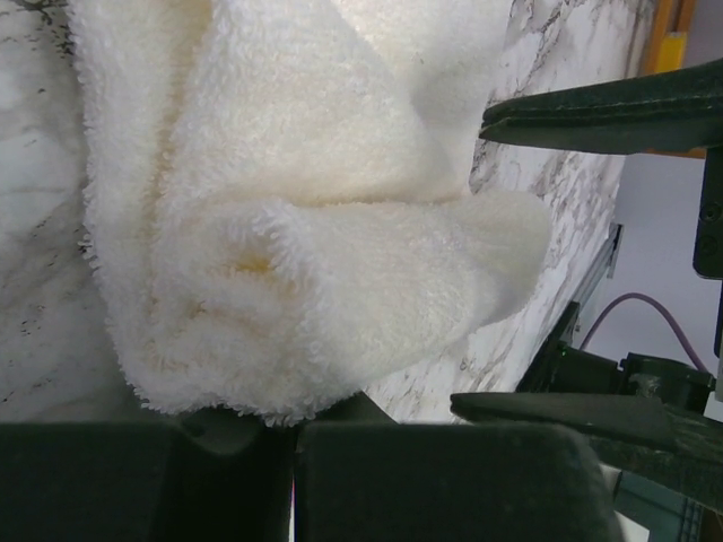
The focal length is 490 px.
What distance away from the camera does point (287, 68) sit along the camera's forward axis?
0.086 m

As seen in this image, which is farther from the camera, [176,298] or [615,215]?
[615,215]

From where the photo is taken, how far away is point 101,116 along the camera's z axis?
0.262 ft

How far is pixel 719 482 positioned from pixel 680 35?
1.901 feet

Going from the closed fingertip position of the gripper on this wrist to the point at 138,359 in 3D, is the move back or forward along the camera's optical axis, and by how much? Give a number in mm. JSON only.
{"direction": "back", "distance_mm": 56}

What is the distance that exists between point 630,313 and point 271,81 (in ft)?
2.780

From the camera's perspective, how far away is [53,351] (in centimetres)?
8.8

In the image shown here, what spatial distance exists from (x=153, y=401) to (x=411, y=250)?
2.45 inches

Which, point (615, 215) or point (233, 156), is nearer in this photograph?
point (233, 156)

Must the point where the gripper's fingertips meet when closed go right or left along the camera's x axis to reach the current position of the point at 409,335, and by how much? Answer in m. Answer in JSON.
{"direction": "right", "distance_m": 0.028}

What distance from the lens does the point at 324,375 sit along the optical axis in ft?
0.272

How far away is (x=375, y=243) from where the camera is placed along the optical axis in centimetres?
10.1

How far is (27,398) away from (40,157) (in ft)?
0.146

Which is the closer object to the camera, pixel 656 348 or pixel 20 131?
pixel 20 131

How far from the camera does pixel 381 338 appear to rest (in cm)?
9.4

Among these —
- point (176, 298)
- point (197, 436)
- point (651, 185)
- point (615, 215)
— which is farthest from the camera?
point (615, 215)

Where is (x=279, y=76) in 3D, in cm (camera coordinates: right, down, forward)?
(-1.5, -3.5, 8.6)

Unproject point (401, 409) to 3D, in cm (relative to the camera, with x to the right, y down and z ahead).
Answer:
(1.9, 6.9, 24.4)

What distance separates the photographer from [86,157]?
0.085m

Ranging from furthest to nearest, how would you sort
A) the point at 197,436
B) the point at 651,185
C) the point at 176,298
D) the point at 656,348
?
the point at 656,348 > the point at 651,185 > the point at 176,298 > the point at 197,436

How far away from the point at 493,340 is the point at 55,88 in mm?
317

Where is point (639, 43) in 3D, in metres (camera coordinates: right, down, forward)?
(0.278, -0.228, 0.512)

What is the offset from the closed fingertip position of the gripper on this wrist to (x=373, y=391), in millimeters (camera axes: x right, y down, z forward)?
(23, 31, 62)

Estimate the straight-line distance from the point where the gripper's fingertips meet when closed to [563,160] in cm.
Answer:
30.9

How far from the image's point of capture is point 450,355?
28.1 cm

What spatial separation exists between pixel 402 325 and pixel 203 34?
0.065m

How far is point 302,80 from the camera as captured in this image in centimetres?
8.9
